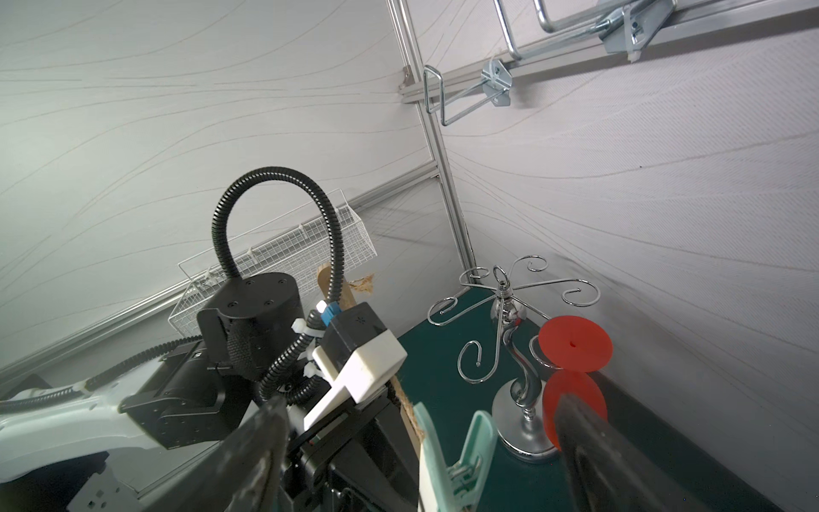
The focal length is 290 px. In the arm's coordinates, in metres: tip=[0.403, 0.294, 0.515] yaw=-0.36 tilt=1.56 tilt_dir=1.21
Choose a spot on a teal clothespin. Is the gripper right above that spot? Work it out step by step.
Teal clothespin: at (450, 486)
Where the gripper would land: (455, 504)
Offset right in the picture: about -0.001 m
Offset up in the picture: about 0.006 m
Picture right, in the arm's axes = (cos(yaw), sin(yaw)) = (cos(-0.36), sin(-0.36)) = (0.936, -0.352)
Picture up, in the arm's axes = (-sin(yaw), cos(yaw)) = (0.352, 0.936)
Move = offset right * picture right + offset up * picture up = -0.001 * (0.936, -0.352) + 0.006 * (0.352, 0.936) = (0.001, 0.006) m
Goal = tip + move = (0.403, 0.294) + (0.001, 0.006) = (0.404, 0.300) m
Length of the move = sqrt(0.001^2 + 0.006^2) = 0.006 m
Lined up (within 0.02 m)? 0.006 < 0.02, so yes
